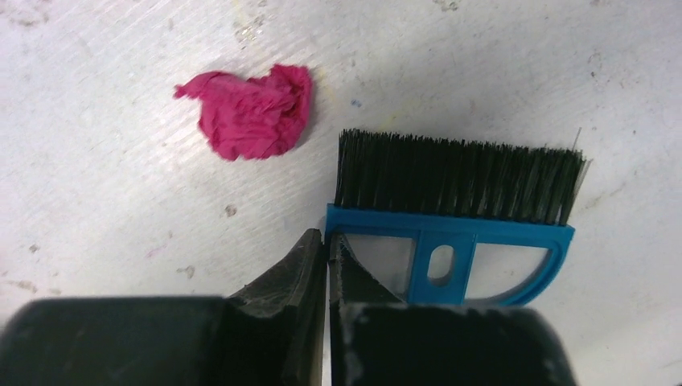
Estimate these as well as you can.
- what depth is the surface at <563, 241> at
In mm, please. A rough figure will do. Tell me briefly.
- Roughly 152 mm.
- How far is the surface at <116, 180> away from the surface at <22, 47> (mm)? A rough figure will do. Answer in a sentence.
- My estimate is 61 mm.
- Find the distance between the surface at <675, 153> and the surface at <247, 148>. In mm, please. A rough figure will do. Tell me briefly.
- Close to 180 mm.
- Give the 3D distance separating the surface at <563, 241> and the surface at <610, 190>. In mm, please. A rough figure will do. Tell me briefly.
- Somewhere around 31 mm.
- Depth of the surface at <588, 182> from the viewer (mm)? A rough figure will do. Tell me briefly.
- Maybe 151 mm.
